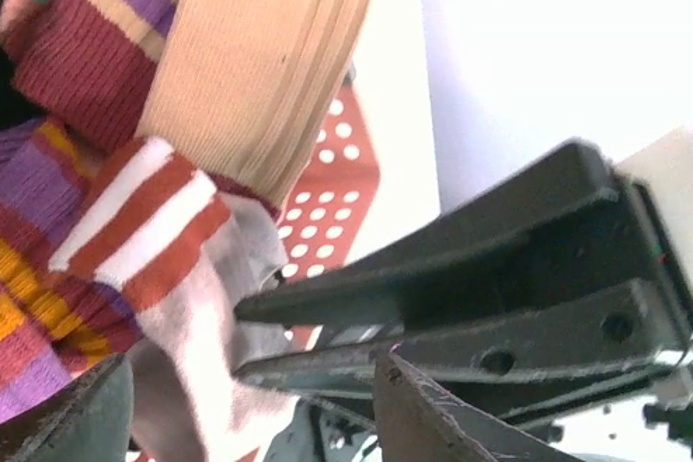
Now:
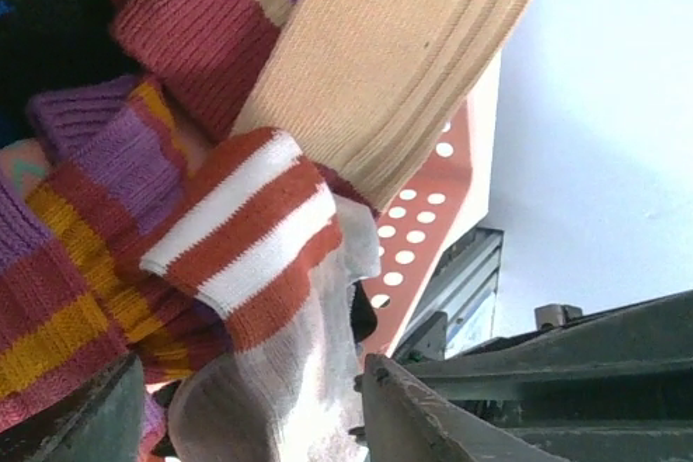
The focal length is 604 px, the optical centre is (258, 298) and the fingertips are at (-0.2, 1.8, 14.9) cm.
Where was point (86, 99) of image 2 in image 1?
out of view
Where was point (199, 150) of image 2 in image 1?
[97, 170]
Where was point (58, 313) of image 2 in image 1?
out of view
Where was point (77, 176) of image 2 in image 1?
out of view
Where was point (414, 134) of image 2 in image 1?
[293, 137]
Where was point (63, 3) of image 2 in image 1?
out of view
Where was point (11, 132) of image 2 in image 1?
out of view
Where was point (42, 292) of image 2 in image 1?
out of view
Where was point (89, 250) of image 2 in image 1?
[7, 264]
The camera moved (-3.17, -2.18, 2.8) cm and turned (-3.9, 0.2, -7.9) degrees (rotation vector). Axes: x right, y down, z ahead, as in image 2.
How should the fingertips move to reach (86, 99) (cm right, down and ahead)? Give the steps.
Match in image 1: out of view, so can't triangulate
Depth ≈ 17.1 cm
Right of the camera = (x − centre x) × depth ÷ focal length = (86 − 258) × 17.1 ÷ 604 = -4.9 cm
Down from the camera = (y − centre y) × depth ÷ focal length = (99 − 298) × 17.1 ÷ 604 = -5.6 cm
From the fingertips = (right, down, depth) − fingertips = (-4.9, -5.6, 17.1) − (-0.2, 1.8, 14.9) = (-4.7, -7.4, 2.2) cm
If I closed now, would that point be between the fingertips? no
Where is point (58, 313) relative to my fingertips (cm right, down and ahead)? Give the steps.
Match in image 1: out of view, so can't triangulate
Depth ≈ 14.2 cm
Right of the camera = (x − centre x) × depth ÷ focal length = (58 − 258) × 14.2 ÷ 604 = -4.7 cm
Down from the camera = (y − centre y) × depth ÷ focal length = (313 − 298) × 14.2 ÷ 604 = 0.4 cm
From the fingertips = (right, down, depth) − fingertips = (-4.7, 0.4, 14.2) − (-0.2, 1.8, 14.9) = (-4.5, -1.4, -0.7) cm
If I closed now, would that point be between the fingertips? maybe
